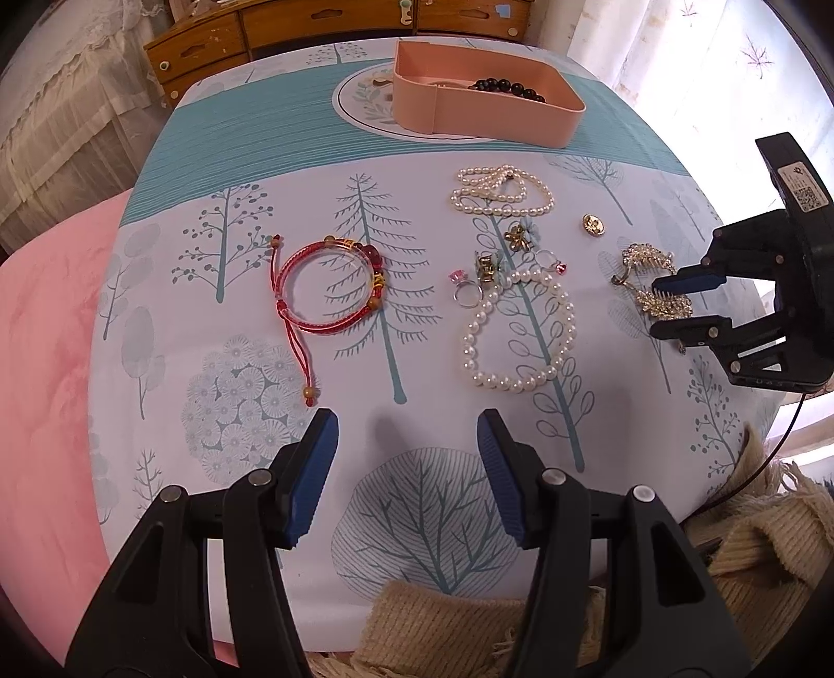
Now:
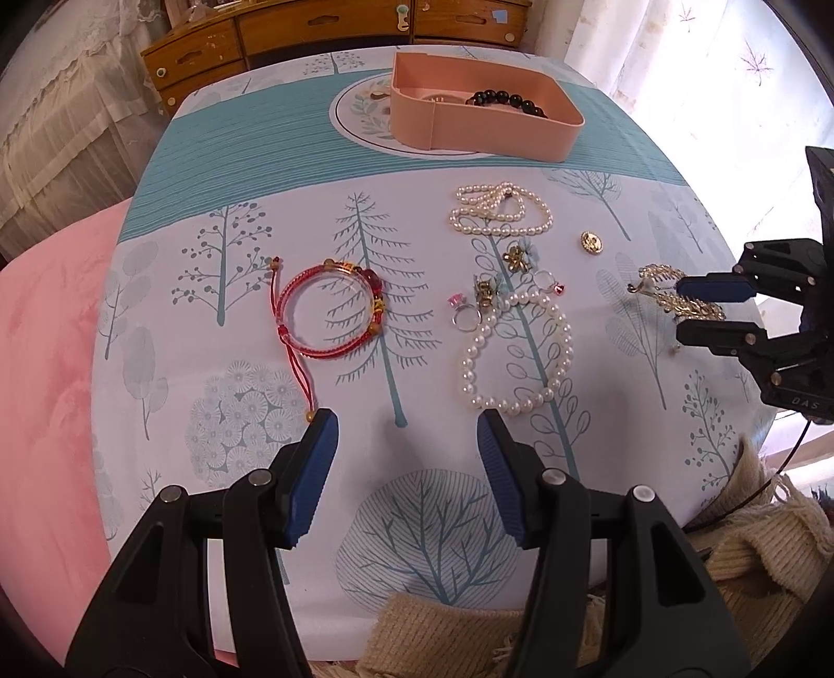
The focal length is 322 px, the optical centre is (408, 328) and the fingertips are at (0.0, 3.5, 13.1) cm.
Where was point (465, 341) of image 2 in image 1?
[466, 317]
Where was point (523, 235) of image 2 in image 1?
[524, 216]
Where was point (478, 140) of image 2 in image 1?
[480, 125]
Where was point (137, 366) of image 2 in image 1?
[135, 346]
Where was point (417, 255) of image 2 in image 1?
[419, 233]
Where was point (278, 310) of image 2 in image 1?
[277, 286]
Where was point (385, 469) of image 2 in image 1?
[384, 448]
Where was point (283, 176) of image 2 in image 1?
[285, 158]
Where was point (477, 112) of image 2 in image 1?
[479, 96]
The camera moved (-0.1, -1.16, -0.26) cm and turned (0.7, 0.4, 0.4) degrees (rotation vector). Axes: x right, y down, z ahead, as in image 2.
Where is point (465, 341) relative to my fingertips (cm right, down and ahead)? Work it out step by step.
Match in image 1: (466, 317)
Lens distortion: too large to triangulate
Estimated depth ≈ 18.1 cm
Right of the camera = (x − centre x) × depth / focal length = (465 − 408) × 18.1 / 322 = 3.2 cm
Down from the camera = (y − centre y) × depth / focal length = (341 − 328) × 18.1 / 322 = 0.7 cm
Offset = (right, down, depth) − fingertips = (3.2, 0.7, 18.1) − (0.0, 3.5, 13.1) = (3.2, -2.8, 5.0) cm
Between the fingers? no
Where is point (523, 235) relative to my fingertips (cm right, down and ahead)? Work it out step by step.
Match in image 1: (524, 216)
Lens distortion: too large to triangulate
Estimated depth ≈ 21.2 cm
Right of the camera ≈ 8.1 cm
Down from the camera ≈ -6.6 cm
Offset = (right, down, depth) − fingertips = (8.1, -6.6, 21.2) − (0.0, 3.5, 13.1) = (8.1, -10.1, 8.1) cm
Between the fingers? no
